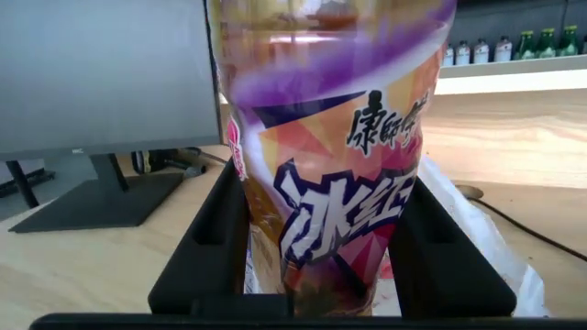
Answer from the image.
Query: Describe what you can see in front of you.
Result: A colorful package with large Chinese characters on it is right in front of the camera, between the black fingers of your gripper. Behind it is a light wooden surface with a monitor on a black stand at the left and a whitish plastic bag. A row of bottles stands on a shelf at the top right.
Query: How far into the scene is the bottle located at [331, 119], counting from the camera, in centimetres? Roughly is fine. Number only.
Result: 6
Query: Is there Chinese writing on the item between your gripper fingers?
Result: Yes, there is.
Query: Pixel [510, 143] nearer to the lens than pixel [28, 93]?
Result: yep
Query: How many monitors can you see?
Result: There is one monitor, on the left.
